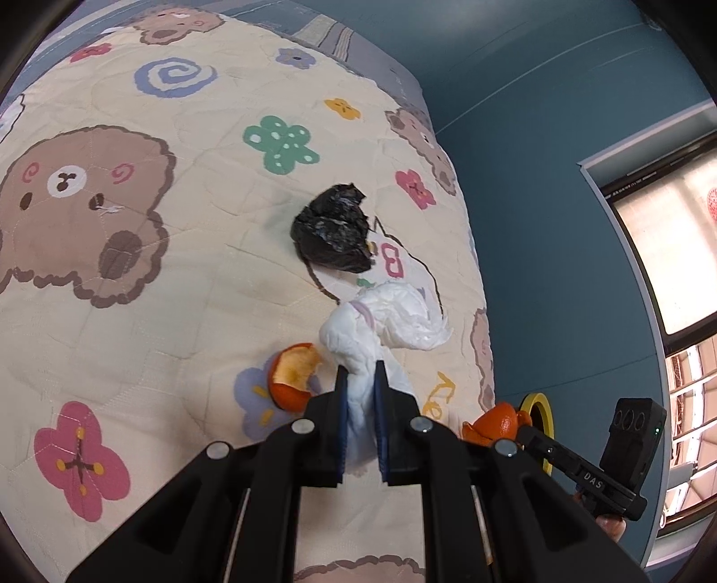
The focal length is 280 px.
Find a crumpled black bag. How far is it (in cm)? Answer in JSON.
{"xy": [334, 236], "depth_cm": 22.7}
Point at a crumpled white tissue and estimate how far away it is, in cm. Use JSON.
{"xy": [381, 323], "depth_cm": 13.8}
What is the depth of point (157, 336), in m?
0.16
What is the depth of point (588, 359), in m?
0.53
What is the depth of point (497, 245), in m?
0.89
